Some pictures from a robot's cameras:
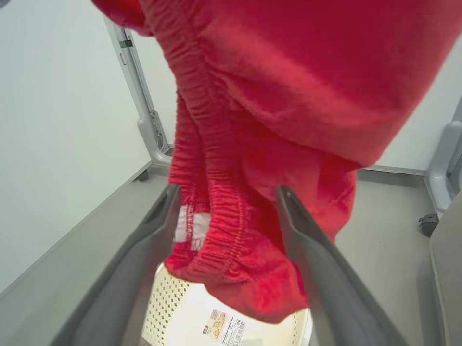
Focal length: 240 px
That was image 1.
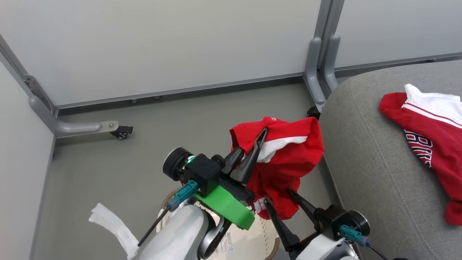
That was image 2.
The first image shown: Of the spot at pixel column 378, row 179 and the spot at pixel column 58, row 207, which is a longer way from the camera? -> the spot at pixel column 378, row 179
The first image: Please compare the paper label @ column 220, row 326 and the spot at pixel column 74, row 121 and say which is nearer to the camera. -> the paper label @ column 220, row 326
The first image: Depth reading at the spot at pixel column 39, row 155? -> about 55.6 centimetres
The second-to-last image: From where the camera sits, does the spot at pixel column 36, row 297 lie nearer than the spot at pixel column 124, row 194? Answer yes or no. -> yes
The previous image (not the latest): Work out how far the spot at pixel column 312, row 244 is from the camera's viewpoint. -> about 7.8 centimetres
